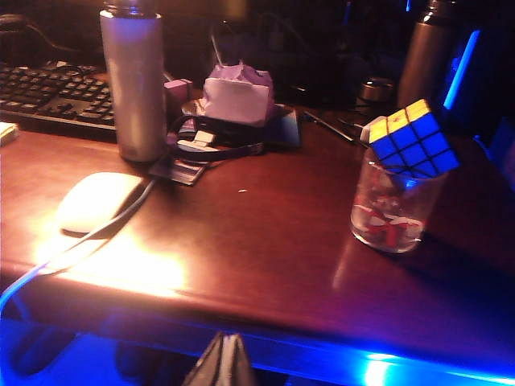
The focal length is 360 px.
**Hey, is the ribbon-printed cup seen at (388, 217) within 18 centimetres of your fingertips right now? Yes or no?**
No

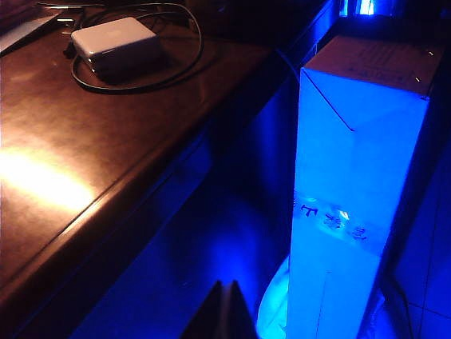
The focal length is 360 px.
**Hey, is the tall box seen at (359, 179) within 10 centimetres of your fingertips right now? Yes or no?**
No

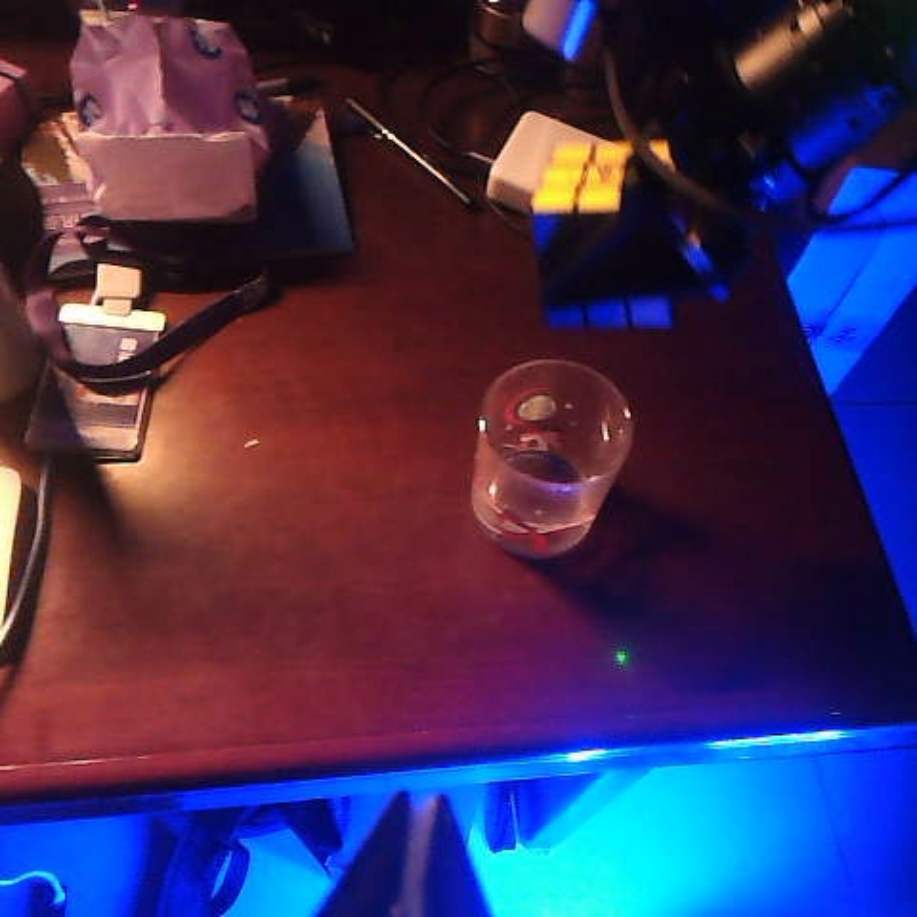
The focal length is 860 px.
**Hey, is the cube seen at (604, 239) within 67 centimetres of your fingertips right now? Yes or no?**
Yes

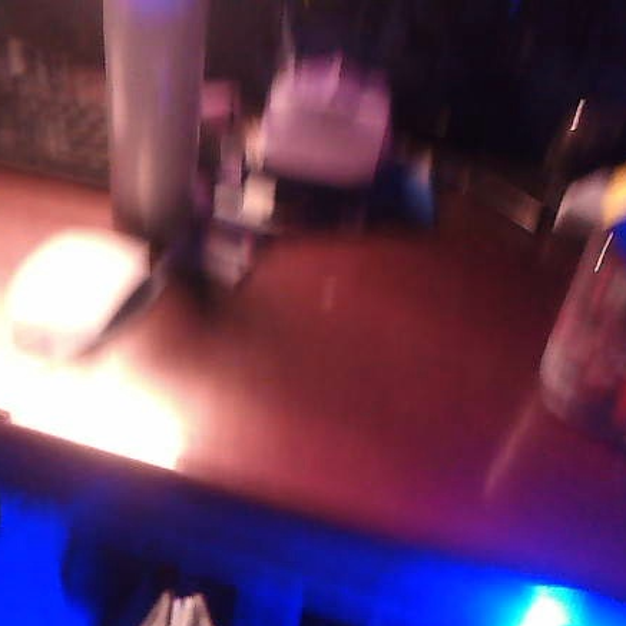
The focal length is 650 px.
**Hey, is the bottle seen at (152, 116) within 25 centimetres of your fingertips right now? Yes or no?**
No

